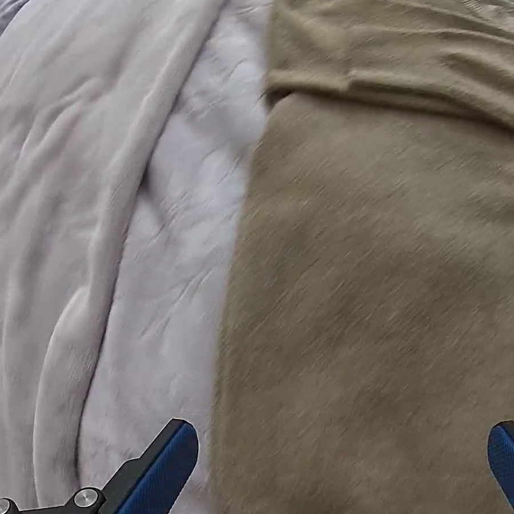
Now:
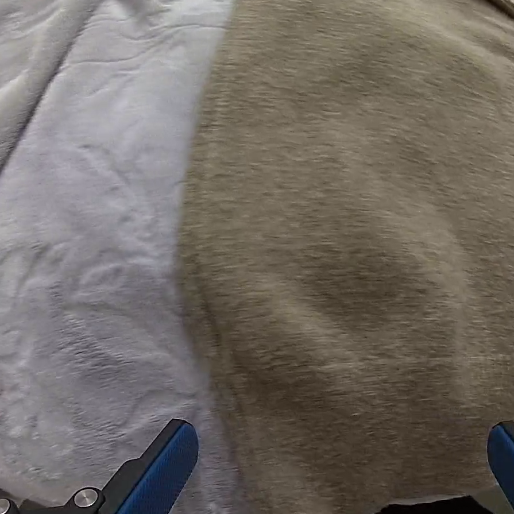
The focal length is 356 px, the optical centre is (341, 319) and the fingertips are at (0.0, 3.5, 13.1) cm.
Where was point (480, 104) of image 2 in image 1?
[469, 316]
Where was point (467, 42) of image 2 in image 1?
[469, 227]
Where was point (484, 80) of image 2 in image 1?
[478, 282]
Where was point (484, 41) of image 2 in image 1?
[494, 212]
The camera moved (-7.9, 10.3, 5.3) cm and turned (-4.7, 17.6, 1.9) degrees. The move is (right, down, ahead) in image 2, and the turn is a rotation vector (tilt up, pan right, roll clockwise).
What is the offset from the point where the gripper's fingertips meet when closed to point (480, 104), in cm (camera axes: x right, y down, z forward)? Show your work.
In image 1: (469, 316)
Lens distortion: too large to triangulate
Depth ≈ 13.7 cm
Right of the camera ≈ 6.6 cm
Down from the camera ≈ -10.2 cm
From the fingertips = (right, down, depth) - fingertips = (6.6, -10.2, 13.7) - (0.0, 3.5, 13.1) = (6.6, -13.7, 0.6) cm
Would closing now pinch that exact spot? no
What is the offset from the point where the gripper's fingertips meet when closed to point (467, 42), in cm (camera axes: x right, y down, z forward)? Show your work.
In image 1: (469, 227)
Lens distortion: too large to triangulate
Depth ≈ 13.9 cm
Right of the camera ≈ 6.8 cm
Down from the camera ≈ -15.0 cm
From the fingertips = (right, down, depth) - fingertips = (6.8, -15.0, 13.9) - (0.0, 3.5, 13.1) = (6.8, -18.5, 0.8) cm
Would closing now pinch that exact spot? no
